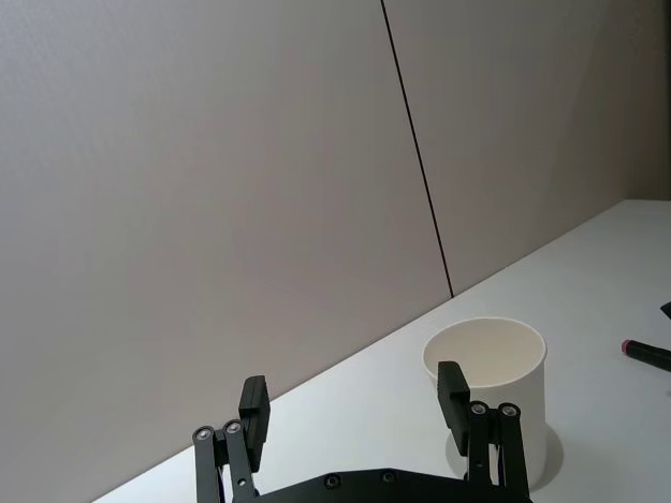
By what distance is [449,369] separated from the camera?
0.176 meters

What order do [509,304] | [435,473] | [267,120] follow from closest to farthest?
[435,473] < [267,120] < [509,304]

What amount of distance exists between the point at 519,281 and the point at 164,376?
497mm

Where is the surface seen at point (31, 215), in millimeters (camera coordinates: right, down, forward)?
(-277, -33, 381)

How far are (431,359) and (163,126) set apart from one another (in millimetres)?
336

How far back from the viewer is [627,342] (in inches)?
16.39

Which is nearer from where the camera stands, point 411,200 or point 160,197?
point 160,197

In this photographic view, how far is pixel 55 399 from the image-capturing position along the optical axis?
41.4cm

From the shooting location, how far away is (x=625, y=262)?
1.953ft

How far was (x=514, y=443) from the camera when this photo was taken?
0.145m

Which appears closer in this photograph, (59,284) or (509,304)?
(59,284)

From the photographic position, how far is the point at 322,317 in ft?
1.780

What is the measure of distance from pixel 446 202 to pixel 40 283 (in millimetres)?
494

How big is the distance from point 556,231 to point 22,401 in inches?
30.37

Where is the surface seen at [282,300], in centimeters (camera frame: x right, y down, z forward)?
(-6.4, 6.0, 51.3)

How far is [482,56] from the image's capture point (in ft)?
1.911

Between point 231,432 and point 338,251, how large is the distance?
39.2cm

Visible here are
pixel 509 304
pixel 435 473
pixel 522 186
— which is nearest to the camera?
pixel 435 473

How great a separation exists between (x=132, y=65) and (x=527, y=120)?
21.57 inches

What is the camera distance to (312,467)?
40.2 centimetres

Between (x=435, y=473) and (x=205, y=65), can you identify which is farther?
(x=205, y=65)

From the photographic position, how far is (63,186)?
0.389 meters

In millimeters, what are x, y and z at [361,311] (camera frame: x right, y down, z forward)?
(34, 80, 569)
